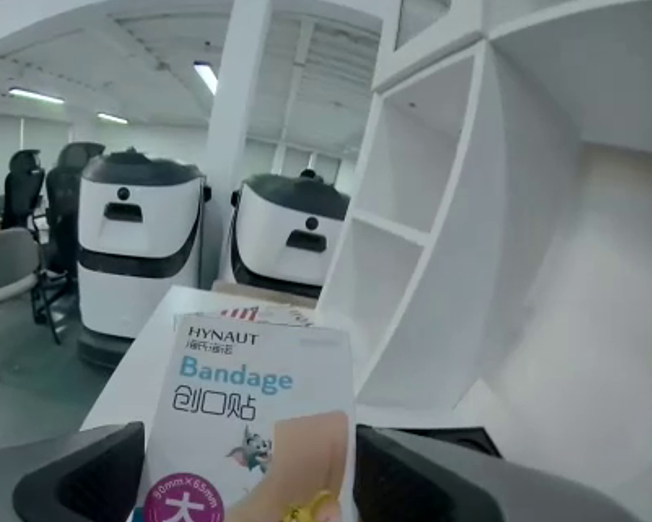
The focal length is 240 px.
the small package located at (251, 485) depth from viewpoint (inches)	2.9
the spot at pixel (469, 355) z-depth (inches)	14.3
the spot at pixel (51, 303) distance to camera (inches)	36.2
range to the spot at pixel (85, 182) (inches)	26.2
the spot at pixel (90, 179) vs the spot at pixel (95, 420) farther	spot at pixel (90, 179)
